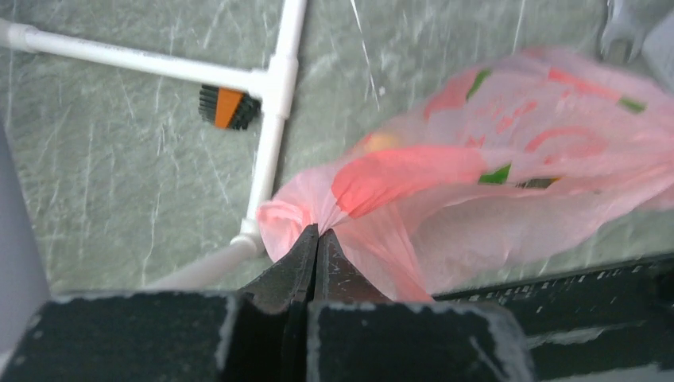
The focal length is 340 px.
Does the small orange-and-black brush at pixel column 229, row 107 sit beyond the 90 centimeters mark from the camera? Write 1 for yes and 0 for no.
0
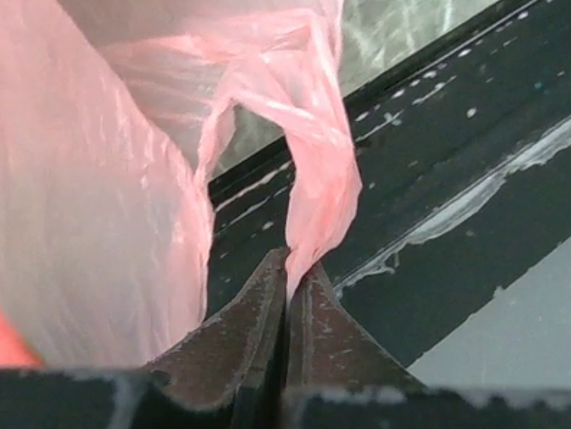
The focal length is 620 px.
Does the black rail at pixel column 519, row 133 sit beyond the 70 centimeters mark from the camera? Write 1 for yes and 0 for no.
0
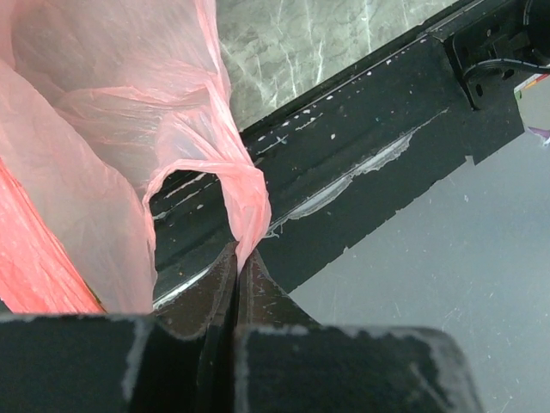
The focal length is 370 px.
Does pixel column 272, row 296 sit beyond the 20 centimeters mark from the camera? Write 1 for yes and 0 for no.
0
